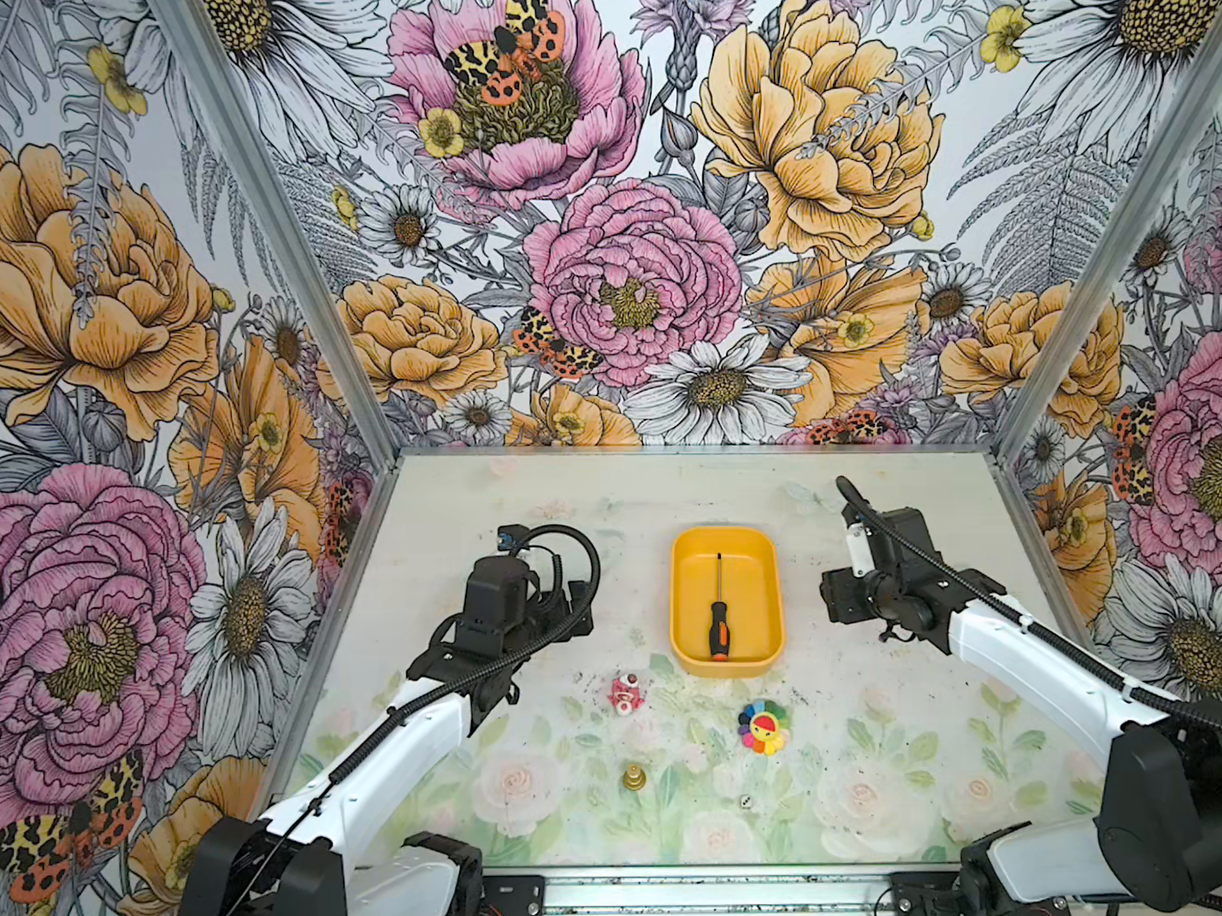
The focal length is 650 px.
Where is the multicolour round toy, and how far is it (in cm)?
(764, 724), 88.0 cm
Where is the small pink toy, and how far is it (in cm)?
(626, 697), 88.0 cm
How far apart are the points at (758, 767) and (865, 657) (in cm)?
23.9
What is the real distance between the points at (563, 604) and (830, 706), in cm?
41.9
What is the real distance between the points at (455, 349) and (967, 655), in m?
0.91
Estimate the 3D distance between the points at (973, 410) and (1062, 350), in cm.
18.0
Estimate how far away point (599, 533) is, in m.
1.12
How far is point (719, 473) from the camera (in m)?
1.22
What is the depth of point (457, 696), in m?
0.57
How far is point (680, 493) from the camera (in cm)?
119.4
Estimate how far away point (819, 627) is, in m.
1.01
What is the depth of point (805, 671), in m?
0.95
